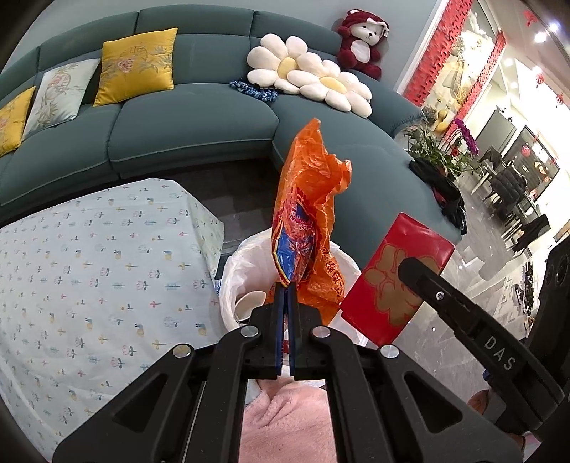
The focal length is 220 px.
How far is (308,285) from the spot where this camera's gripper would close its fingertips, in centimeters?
2.3

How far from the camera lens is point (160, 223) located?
1.155ft

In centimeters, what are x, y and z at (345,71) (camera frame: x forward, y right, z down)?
(125.7, 43.9, -118.1)

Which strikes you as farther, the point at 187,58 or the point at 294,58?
the point at 294,58

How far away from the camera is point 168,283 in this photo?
0.297 meters

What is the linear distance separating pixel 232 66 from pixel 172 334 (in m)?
1.288

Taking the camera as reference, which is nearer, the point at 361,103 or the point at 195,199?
the point at 195,199

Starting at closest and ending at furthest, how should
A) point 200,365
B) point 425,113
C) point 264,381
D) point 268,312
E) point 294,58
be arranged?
1. point 200,365
2. point 268,312
3. point 264,381
4. point 294,58
5. point 425,113

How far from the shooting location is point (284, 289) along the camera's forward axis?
0.370ft

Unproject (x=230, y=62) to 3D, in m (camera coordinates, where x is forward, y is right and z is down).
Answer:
(0.934, -0.310, -0.951)

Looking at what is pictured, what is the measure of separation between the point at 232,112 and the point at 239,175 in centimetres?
40.4

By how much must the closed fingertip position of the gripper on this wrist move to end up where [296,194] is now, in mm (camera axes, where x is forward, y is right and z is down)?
(9, 7, -58)

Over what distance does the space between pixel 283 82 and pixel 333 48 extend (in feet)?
2.079

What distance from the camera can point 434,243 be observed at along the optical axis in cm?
13.4

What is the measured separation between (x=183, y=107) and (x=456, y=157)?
2.583 metres

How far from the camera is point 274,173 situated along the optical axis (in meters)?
1.198

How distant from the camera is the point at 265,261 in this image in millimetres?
418

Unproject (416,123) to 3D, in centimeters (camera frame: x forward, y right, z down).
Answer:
(110.7, 84.1, -69.6)

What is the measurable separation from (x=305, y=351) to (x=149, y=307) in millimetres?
294

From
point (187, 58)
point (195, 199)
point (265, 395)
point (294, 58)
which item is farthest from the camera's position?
point (294, 58)

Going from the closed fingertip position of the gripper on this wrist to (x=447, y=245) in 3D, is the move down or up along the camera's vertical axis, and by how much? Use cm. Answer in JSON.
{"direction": "up", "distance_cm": 2.4}

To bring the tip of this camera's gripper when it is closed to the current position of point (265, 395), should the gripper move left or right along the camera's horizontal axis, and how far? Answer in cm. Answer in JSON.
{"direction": "left", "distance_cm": 2.8}

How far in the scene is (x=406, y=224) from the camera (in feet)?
0.480

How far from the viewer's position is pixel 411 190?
702mm

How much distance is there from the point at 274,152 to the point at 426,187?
651 millimetres

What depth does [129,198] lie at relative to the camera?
14.27 inches
